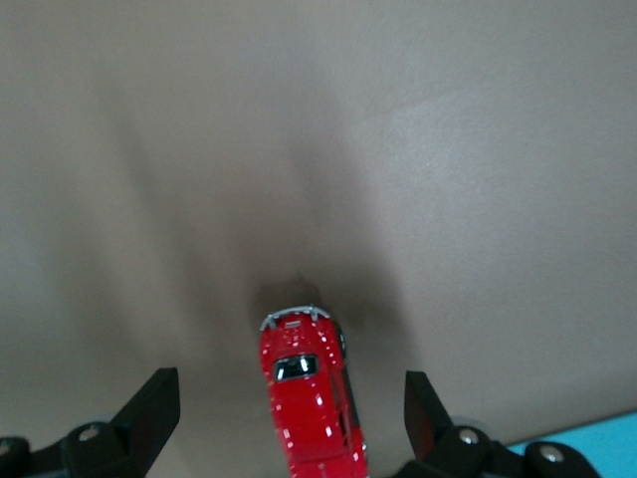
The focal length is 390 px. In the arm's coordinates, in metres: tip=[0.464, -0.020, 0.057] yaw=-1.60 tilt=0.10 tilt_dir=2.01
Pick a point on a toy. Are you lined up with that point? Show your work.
Toy: pixel (313, 408)
Spot straight below the gripper: (303, 353)
Offset right in the picture: about 0.006 m
Offset up in the picture: about -0.025 m
Picture right, in the arm's axes = (cos(yaw), sin(yaw)) = (cos(-1.60), sin(-1.60)) = (-0.029, -1.000)
Picture up, in the arm's axes = (-sin(yaw), cos(yaw)) = (1.000, -0.029)
Move = offset right * picture right + offset up * picture up = 0.006 * (-0.029, -1.000) + (-0.025) * (1.000, -0.029) = (-0.025, -0.005) m
Target = tip + move = (0.464, -0.020) + (-0.025, -0.005) = (0.439, -0.025) m
Distance to move = sqrt((-0.025)^2 + (-0.005)^2) = 0.025 m
Lined up (within 0.02 m)? 0.025 >= 0.02, so no
